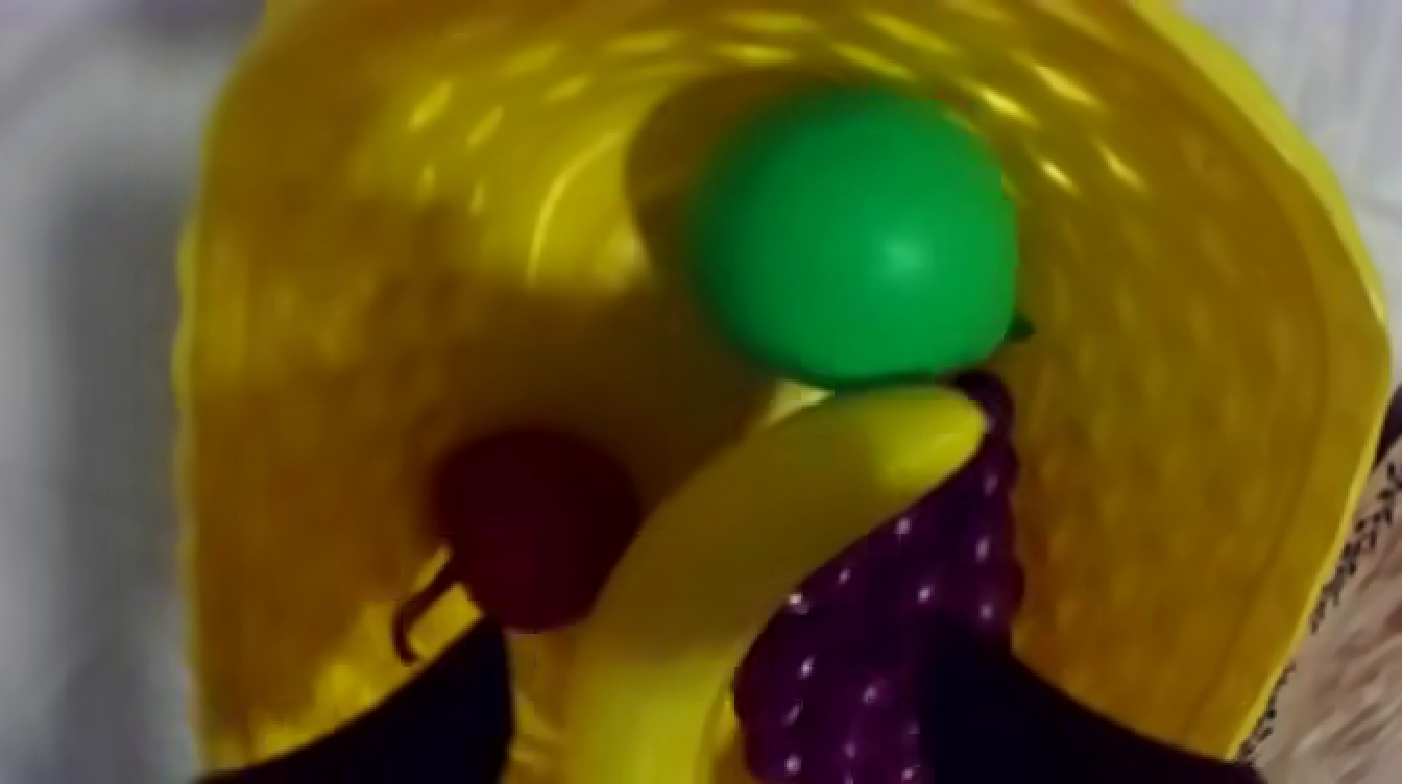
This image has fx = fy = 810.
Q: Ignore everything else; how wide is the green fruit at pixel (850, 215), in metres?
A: It measures about 0.07 metres.
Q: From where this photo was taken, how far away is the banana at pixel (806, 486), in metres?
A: It's about 0.14 metres away.
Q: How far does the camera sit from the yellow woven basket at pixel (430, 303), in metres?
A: About 0.17 metres from the camera.
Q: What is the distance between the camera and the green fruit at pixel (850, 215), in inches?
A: It's 6 inches away.
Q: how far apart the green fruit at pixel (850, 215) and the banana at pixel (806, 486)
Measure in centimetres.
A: Around 5 centimetres, point to point.
